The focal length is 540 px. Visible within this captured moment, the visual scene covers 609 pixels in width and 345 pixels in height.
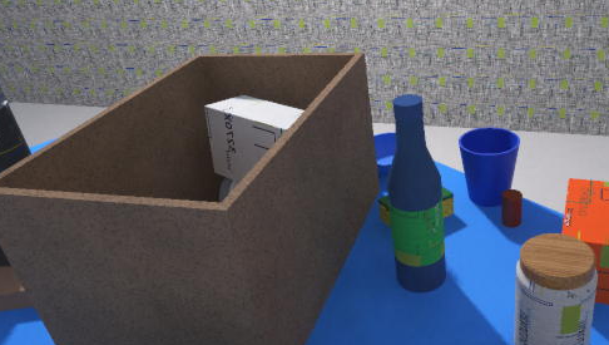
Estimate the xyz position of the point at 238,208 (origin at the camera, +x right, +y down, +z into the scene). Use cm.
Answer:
(-5.1, 2.9, 44.9)

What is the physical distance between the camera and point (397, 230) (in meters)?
0.59

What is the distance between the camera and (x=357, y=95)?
0.71 m

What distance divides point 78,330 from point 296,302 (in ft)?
0.74

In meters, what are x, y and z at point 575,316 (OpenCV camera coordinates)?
(0.239, 0.128, 0.451)

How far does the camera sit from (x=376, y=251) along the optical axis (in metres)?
0.70

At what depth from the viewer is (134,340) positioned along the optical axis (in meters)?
0.57

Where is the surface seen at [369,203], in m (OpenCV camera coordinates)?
(0.095, 0.046, 0.783)

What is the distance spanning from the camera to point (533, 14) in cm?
248.8

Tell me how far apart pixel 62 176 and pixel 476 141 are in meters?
0.53

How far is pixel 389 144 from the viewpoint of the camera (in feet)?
3.03

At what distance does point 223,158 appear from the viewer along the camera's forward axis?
771 millimetres

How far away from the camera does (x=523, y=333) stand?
1.612ft

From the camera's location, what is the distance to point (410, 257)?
0.60m
